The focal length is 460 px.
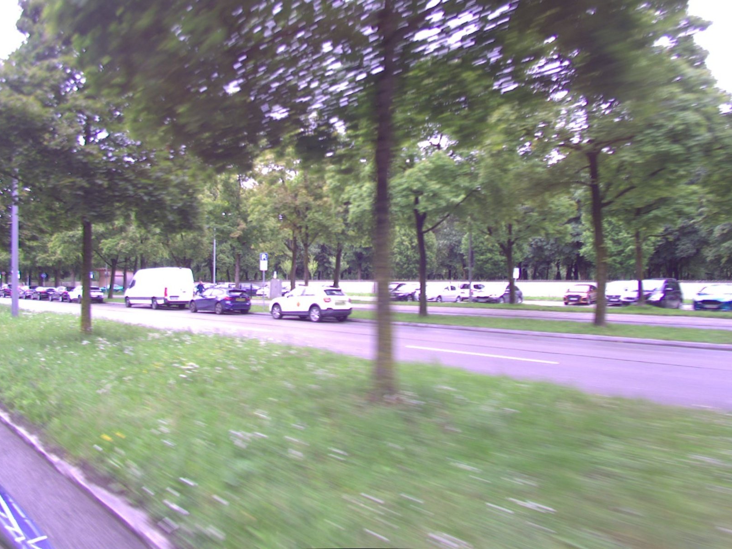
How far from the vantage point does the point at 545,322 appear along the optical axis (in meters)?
16.9

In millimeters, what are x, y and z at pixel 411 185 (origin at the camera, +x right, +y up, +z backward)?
(1620, 3032, -16114)

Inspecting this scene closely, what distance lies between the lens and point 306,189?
23659 millimetres

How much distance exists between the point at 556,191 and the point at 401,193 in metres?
5.16

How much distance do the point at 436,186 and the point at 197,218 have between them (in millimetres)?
8335

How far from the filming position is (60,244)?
131 ft

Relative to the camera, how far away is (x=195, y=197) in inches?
401

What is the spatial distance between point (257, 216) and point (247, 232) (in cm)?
519

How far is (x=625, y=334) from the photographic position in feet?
45.6

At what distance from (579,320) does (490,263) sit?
3182 cm

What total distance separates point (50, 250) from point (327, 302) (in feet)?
134

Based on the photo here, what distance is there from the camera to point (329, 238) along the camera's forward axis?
30.0 meters

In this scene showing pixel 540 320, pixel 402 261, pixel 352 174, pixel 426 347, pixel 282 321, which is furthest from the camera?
pixel 402 261

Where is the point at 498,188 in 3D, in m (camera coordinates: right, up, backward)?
(5.16, 3.25, -17.82)

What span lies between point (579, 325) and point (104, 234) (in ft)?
124

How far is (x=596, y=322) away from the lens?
52.8 feet

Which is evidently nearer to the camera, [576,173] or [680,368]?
[680,368]

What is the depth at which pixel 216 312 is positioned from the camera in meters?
24.5

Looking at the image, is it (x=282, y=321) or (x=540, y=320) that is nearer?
(x=540, y=320)

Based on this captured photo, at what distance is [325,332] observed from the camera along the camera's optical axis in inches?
574

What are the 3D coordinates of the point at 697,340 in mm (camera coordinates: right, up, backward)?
(9045, -1756, -12550)

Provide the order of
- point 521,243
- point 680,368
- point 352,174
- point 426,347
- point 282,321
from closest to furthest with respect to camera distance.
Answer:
point 352,174 < point 680,368 < point 426,347 < point 282,321 < point 521,243
